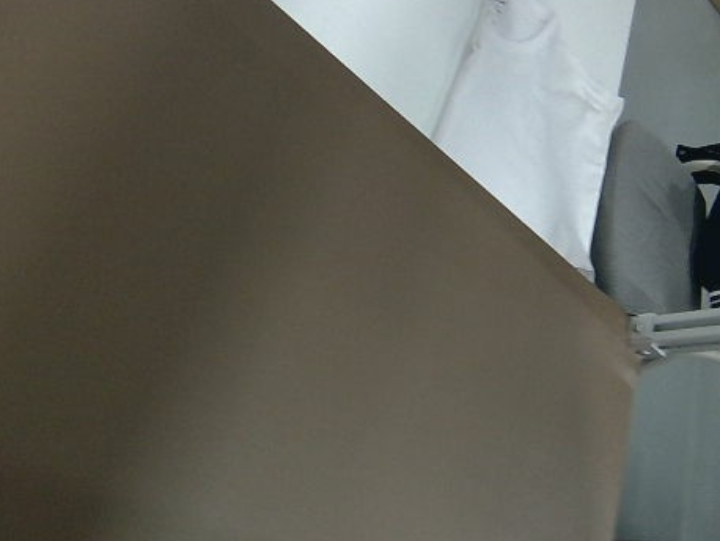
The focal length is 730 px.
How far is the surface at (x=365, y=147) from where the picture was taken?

The surface at (x=365, y=147) is at a depth of 519 mm.

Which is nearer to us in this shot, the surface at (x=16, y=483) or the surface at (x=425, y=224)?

Comparing the surface at (x=16, y=483) and the surface at (x=425, y=224), the smaller distance from the camera belongs to the surface at (x=16, y=483).

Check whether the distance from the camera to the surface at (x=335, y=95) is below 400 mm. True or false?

false

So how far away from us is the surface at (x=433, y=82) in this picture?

The depth of the surface at (x=433, y=82) is 661 mm.

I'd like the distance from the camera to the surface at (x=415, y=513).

By my estimate, the surface at (x=415, y=513) is 487 mm from the camera.

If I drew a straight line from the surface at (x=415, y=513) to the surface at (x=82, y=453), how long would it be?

The real-world distance between the surface at (x=415, y=513) and the surface at (x=82, y=453) is approximately 225 mm.

